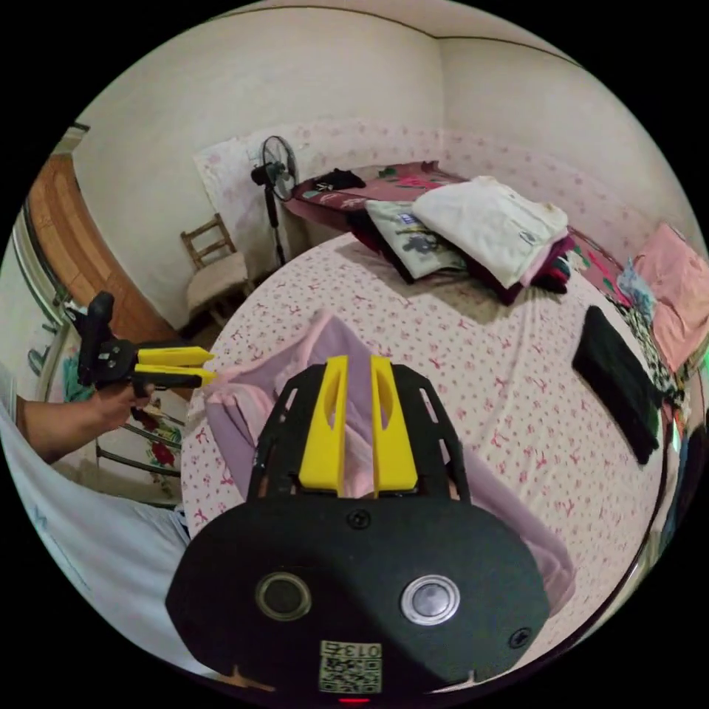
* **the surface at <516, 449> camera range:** 23 cm
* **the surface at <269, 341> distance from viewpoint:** 38 cm
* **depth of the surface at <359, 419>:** 26 cm
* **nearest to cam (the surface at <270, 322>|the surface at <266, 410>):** The surface at <266, 410>
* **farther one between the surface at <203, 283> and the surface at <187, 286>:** The surface at <187, 286>
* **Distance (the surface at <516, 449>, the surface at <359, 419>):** 24 cm
